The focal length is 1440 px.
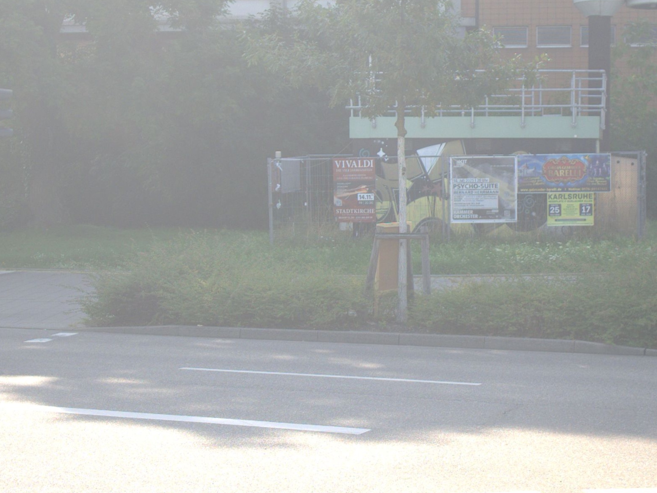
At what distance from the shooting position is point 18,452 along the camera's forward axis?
9076 millimetres

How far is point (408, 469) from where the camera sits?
28.2 ft

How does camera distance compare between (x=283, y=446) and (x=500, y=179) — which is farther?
(x=500, y=179)

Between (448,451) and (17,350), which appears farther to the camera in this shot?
(17,350)

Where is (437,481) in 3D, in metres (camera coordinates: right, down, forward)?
(0.61, 1.31, 8.15)

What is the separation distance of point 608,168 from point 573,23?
28.9m

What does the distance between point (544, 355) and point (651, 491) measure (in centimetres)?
734

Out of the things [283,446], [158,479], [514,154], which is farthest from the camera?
[514,154]

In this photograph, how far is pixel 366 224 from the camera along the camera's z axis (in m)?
29.4

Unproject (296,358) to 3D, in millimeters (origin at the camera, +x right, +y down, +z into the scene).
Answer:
(-336, 1155, 14916)

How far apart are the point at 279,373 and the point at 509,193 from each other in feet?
43.4

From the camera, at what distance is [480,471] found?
8.61 meters

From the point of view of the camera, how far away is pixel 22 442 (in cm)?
950

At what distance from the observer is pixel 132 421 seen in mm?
10452

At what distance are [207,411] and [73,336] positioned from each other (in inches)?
260

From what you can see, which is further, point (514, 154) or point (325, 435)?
point (514, 154)

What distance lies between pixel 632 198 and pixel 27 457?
19.9m

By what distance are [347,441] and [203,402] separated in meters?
2.15

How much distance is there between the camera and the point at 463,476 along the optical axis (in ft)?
27.7

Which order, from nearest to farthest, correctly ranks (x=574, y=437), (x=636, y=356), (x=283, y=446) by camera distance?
1. (x=283, y=446)
2. (x=574, y=437)
3. (x=636, y=356)

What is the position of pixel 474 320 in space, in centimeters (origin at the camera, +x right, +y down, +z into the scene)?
(166, 83, 1644)

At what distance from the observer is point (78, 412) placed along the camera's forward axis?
35.8ft

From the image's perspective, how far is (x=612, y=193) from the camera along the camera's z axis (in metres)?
27.3
